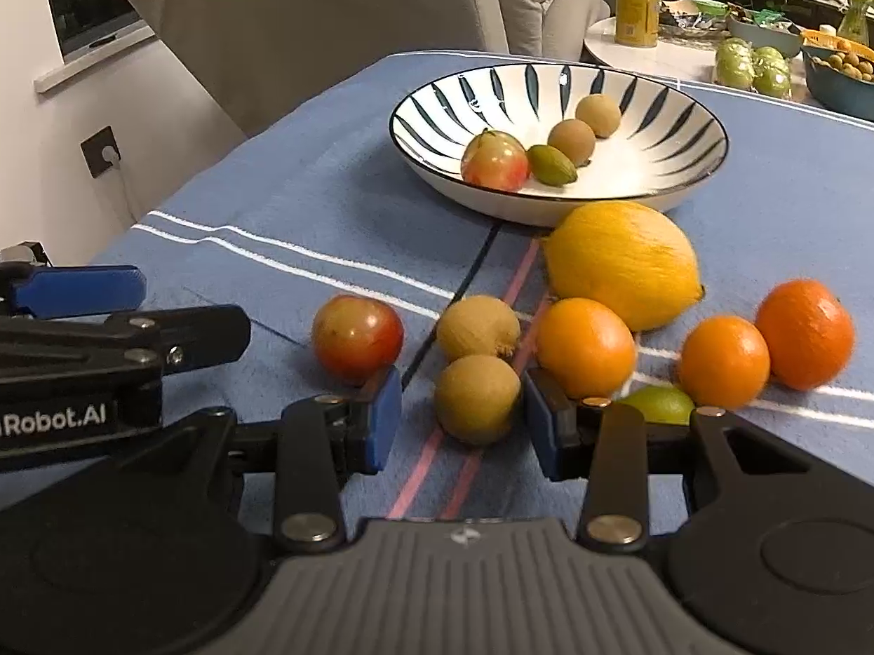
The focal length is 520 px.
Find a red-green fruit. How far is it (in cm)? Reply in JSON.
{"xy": [494, 160], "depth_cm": 23.9}
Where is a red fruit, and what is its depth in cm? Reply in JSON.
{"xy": [356, 337], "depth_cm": 16.6}
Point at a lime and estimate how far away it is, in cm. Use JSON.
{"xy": [658, 404], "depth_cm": 14.7}
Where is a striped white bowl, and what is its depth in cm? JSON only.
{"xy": [666, 151], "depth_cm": 28.7}
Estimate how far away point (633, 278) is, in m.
0.169
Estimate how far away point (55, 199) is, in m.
0.842
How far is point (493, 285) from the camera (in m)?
0.217
